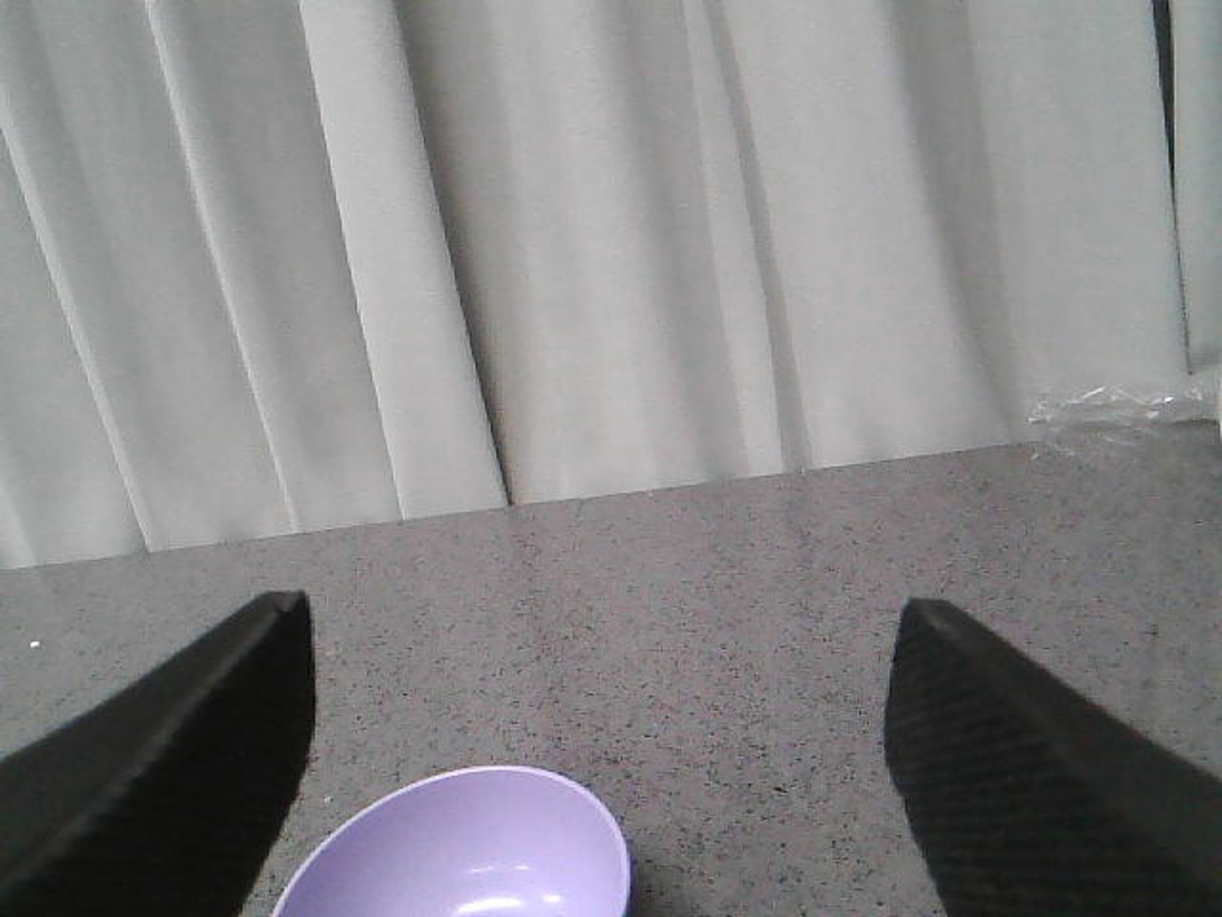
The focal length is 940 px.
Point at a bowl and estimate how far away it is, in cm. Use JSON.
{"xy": [461, 849], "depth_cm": 40.3}
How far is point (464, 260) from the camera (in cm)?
75.9
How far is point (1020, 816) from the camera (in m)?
0.089
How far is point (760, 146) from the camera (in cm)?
72.2
